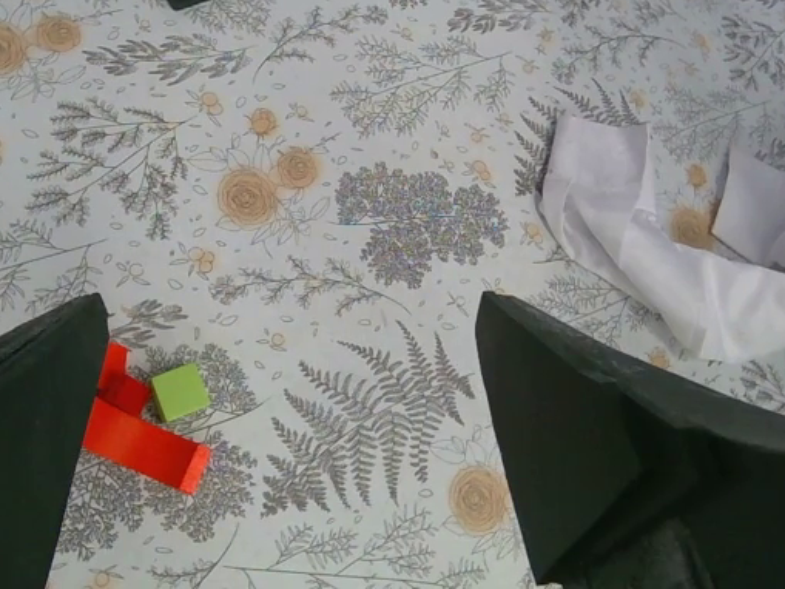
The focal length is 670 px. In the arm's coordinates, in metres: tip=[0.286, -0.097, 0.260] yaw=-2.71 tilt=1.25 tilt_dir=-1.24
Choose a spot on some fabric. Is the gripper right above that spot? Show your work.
Fabric: pixel (253, 161)
Where the gripper would land: (169, 405)
Offset right in the picture ≈ 0.045 m
Offset up in the picture ≈ 0.159 m
Picture right, in the arm's axes = (cos(yaw), sin(yaw)) = (cos(-2.71), sin(-2.71)) = (-0.908, -0.418)
Picture up, in the arm's axes = (-sin(yaw), cos(yaw)) = (0.418, -0.908)
Move = offset right · picture right + offset up · picture up = 0.045 · (-0.908, -0.418) + 0.159 · (0.418, -0.908) = (0.026, -0.163) m
Goal = tip + move = (0.286, -0.097) + (0.026, -0.163) = (0.312, -0.260) m
Length of the move = √(0.026² + (-0.163)²) = 0.165 m
Lined up (within 0.02 m)? 0.165 ≥ 0.02, so no
